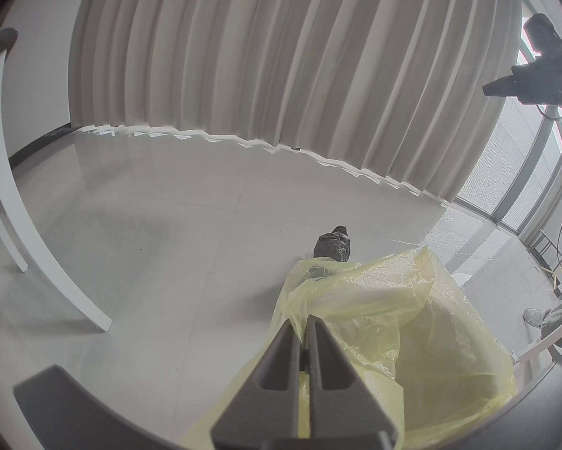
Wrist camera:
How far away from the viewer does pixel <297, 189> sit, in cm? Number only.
75
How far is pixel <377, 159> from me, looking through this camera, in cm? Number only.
109
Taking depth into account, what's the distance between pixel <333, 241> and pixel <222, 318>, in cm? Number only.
25
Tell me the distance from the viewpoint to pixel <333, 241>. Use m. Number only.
0.28
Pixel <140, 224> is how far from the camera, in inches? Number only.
17
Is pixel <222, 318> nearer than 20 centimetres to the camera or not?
No.
